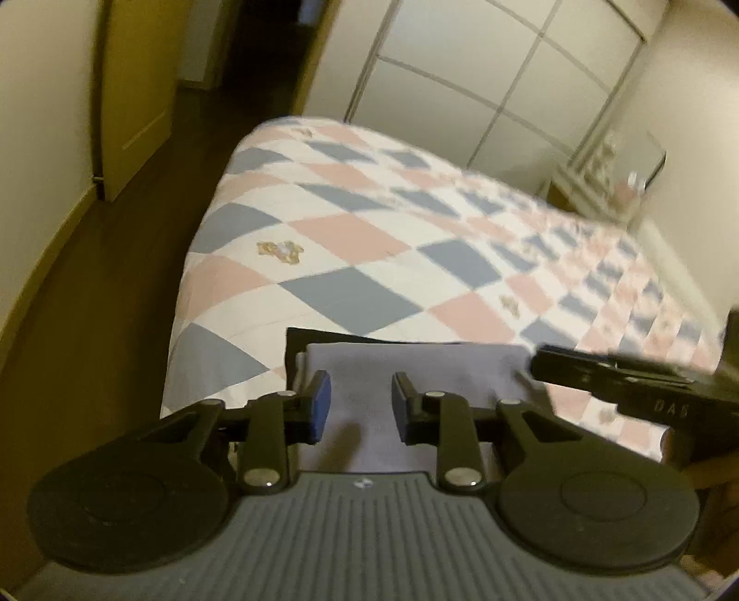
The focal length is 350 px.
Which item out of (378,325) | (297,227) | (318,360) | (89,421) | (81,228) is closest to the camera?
(318,360)

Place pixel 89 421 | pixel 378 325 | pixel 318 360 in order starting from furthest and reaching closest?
pixel 89 421
pixel 378 325
pixel 318 360

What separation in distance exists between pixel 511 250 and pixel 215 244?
0.77m

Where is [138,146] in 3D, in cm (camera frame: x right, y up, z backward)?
(-111.4, 73.8, -132.2)

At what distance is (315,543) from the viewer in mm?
44

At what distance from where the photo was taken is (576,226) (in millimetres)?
1391

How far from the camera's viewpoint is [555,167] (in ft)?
7.27

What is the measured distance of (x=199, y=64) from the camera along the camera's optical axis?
219.1cm

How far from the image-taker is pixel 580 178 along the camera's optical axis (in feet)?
6.86

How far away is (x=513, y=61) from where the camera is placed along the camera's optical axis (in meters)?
1.60

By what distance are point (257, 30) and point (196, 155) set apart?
5.633ft

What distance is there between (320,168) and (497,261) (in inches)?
18.91

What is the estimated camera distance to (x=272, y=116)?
222.6cm

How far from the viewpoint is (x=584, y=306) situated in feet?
2.97

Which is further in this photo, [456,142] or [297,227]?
[456,142]

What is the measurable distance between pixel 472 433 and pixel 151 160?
198.2cm

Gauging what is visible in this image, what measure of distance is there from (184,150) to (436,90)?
1.50 m

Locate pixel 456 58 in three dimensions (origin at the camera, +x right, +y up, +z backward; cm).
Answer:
(52.9, 136.5, -159.6)

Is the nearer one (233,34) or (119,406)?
(119,406)

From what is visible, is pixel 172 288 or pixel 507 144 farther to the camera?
pixel 507 144

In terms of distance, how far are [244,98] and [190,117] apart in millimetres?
656

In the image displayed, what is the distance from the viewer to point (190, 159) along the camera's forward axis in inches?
63.17

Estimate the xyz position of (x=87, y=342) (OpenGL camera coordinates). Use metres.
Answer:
(-0.870, -0.146, -0.821)
